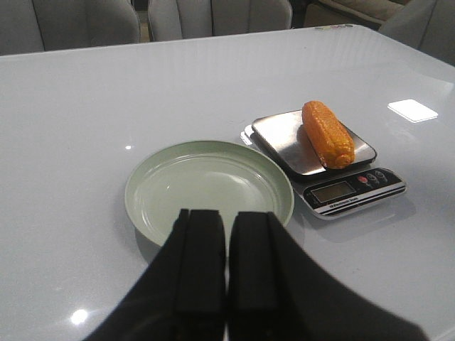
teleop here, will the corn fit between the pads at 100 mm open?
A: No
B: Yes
B
